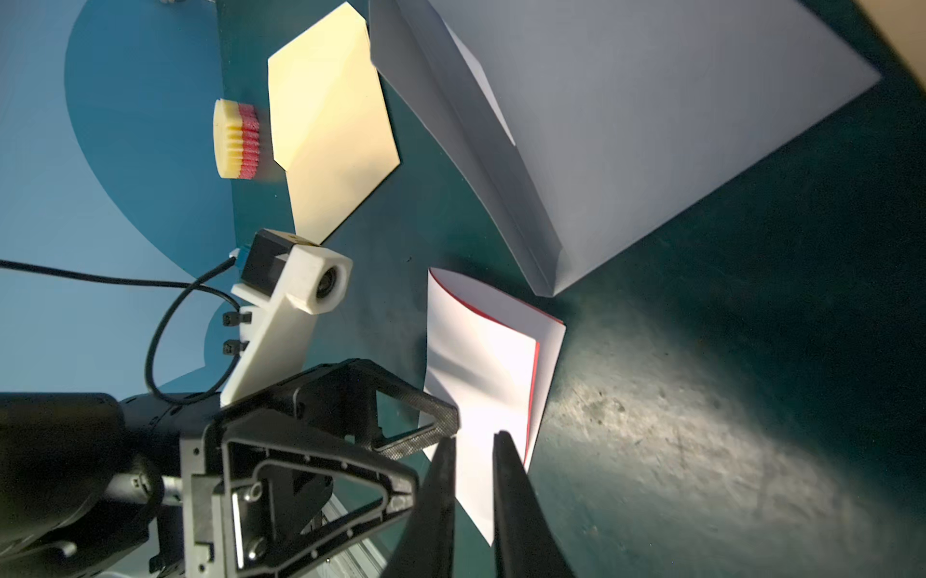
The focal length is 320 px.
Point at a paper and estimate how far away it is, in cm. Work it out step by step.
Position in the image: (335, 153)
Edges: (305, 31), (350, 213)
Size in the image = √((350 − 305)² + (213 − 31)²) = 187 px
Physical size ≈ 17.9 cm
Distance = focal length × physical size / size in the image = 320 × 17.9 / 187 = 30.6 cm
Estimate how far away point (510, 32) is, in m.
0.15
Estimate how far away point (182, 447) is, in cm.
13.7
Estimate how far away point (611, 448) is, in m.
0.14
